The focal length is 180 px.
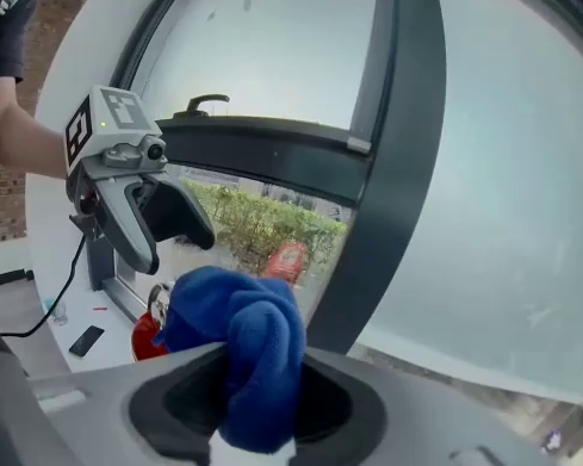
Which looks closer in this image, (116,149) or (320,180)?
(116,149)

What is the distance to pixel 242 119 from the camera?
0.970ft

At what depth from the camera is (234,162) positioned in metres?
0.318

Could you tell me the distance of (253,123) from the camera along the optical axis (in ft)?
0.945

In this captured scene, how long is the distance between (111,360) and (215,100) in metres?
0.812

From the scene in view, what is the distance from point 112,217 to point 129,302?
0.727 meters

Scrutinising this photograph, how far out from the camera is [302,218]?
1.301 feet

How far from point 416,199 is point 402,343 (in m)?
0.314

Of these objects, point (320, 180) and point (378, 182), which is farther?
point (320, 180)

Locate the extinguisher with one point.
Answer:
[143,335]

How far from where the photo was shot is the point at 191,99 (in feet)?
1.215

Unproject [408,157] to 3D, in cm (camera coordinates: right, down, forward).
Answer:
(14.6, -9.5, 20.6)

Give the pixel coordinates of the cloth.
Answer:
(243, 333)

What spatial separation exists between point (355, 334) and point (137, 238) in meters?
0.285

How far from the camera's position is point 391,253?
0.217 metres

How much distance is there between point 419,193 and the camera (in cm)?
20.5

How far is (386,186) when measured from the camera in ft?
0.704

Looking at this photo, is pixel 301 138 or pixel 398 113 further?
pixel 301 138

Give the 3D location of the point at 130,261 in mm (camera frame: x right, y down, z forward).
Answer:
(-121, 19, 102)
